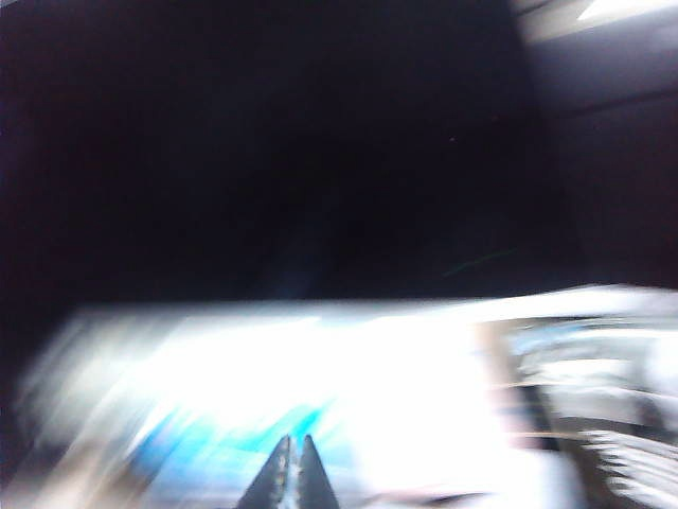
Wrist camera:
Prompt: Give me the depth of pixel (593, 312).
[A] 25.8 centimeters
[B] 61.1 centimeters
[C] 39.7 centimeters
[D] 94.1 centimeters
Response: [C]

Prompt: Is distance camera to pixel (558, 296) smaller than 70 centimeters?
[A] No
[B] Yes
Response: [B]

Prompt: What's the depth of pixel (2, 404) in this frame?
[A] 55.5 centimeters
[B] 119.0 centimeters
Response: [A]

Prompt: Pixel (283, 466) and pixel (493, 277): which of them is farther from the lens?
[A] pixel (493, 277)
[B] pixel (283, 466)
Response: [A]

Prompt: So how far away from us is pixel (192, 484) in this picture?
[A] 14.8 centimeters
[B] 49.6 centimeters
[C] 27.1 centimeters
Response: [B]

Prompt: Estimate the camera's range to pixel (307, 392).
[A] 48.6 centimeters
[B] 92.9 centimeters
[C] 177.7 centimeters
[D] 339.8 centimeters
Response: [A]

